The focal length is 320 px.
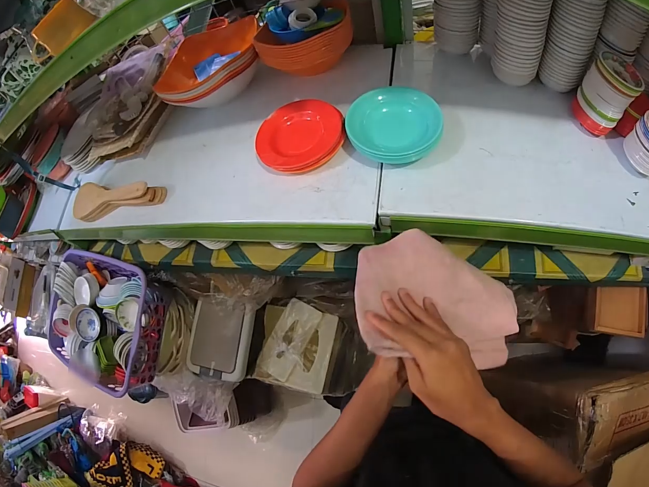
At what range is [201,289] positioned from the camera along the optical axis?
88.0 cm

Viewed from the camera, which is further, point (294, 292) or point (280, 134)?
point (294, 292)

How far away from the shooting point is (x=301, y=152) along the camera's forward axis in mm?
495

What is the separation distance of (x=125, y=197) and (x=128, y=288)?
0.831ft

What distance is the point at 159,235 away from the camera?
0.634m

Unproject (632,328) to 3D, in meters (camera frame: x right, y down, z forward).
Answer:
(0.763, 0.203, 0.510)

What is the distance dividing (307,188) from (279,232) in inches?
3.19

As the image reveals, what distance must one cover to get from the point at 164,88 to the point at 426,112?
517mm

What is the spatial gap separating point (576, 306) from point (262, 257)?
809mm

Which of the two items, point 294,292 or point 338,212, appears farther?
point 294,292

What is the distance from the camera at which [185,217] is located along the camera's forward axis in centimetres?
52.9

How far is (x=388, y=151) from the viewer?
470 millimetres

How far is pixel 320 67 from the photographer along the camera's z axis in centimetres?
55.2

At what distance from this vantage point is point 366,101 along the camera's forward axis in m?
0.458

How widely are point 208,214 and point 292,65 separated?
31.2 cm

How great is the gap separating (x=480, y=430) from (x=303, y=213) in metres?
0.371

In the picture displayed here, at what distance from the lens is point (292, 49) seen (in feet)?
1.716

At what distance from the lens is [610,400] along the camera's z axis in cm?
34.2

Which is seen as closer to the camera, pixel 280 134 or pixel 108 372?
pixel 280 134

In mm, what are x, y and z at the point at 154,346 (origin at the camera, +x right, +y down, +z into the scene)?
(-441, 245, 710)

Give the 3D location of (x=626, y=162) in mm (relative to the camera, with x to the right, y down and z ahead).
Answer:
(525, -165, 373)
